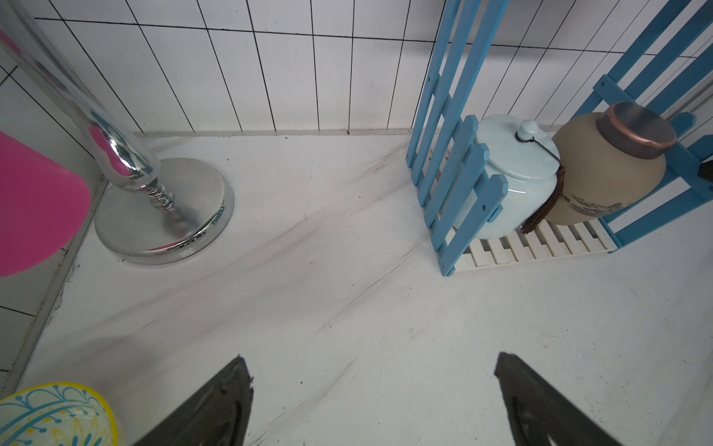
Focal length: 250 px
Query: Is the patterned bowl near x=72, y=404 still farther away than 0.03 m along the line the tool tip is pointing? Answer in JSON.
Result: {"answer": true}
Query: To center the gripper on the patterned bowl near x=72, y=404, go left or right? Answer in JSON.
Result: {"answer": "left"}
